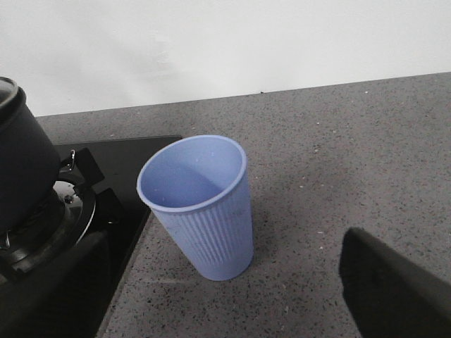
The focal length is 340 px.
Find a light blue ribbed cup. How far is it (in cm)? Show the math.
Pixel: (193, 184)
Opposite edges: (169, 145), (252, 251)
Size in pixels = √((252 − 169)² + (251 − 145)²) = 135 px
Physical size ≈ 11.3 cm
Depth = focal length × physical size ÷ size in pixels = 340 × 11.3 ÷ 135 = 28.5 cm
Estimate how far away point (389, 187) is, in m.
0.334
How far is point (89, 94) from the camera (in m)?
0.582
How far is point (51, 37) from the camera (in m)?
0.521
